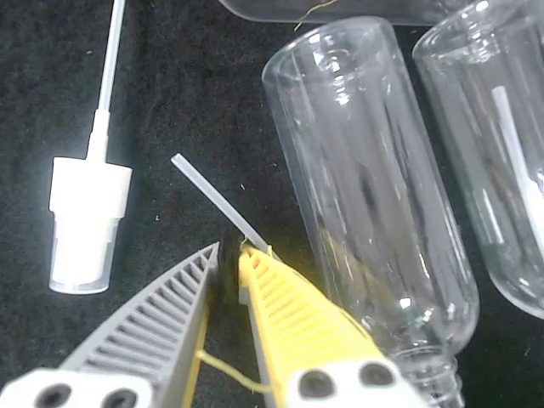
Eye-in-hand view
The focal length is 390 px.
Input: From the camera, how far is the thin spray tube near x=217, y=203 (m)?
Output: around 0.143 metres
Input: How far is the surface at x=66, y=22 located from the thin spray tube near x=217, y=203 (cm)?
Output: around 9.5 centimetres
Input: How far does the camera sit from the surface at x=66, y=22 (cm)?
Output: around 15.4 centimetres
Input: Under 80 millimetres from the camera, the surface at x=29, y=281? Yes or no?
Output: no
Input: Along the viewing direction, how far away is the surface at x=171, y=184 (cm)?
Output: around 14.4 centimetres
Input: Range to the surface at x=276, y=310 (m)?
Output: around 0.103 metres
